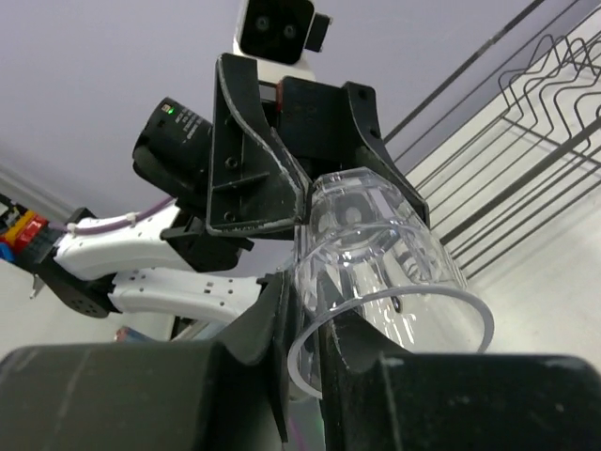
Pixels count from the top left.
Say the depth of pixel (217, 70). I need it in cm.
20

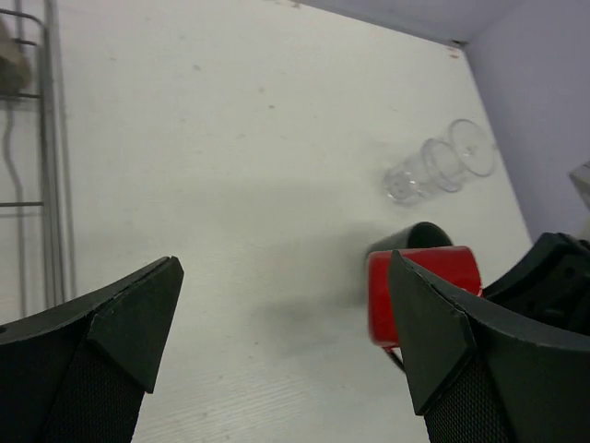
Say the depth of pixel (442, 115). I need it in cm.
70

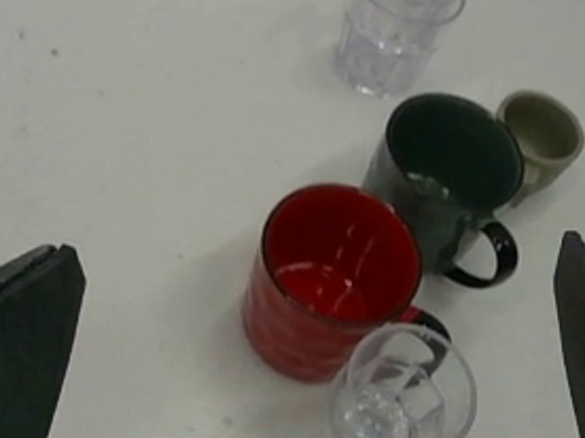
Say the depth of pixel (270, 17). I need it in cm.
65

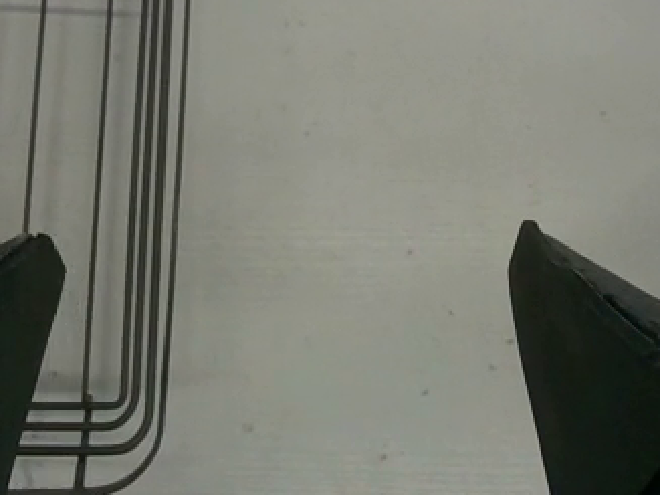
Say the depth of pixel (608, 148). I need it in cm.
42

